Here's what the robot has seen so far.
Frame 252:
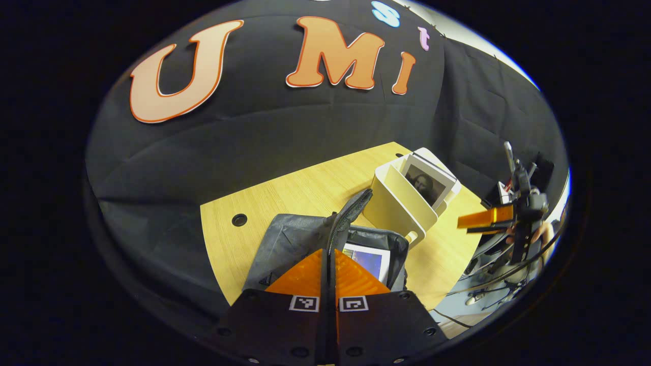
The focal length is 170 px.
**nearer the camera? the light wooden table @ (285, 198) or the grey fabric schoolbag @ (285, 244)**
grey fabric schoolbag

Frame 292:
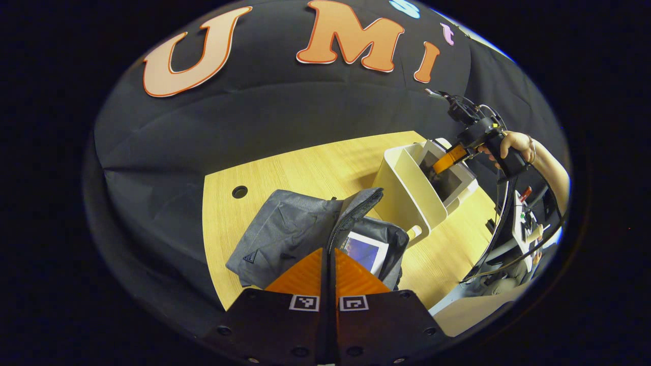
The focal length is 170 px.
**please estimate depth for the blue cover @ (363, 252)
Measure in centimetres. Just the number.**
34.7

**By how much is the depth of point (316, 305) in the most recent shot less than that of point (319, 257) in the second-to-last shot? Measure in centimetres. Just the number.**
6.5

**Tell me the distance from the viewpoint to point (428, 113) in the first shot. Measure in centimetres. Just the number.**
96.4

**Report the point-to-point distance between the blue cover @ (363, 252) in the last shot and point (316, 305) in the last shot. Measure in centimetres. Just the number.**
32.1

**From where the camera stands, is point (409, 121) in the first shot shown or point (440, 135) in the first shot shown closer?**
point (409, 121) in the first shot shown

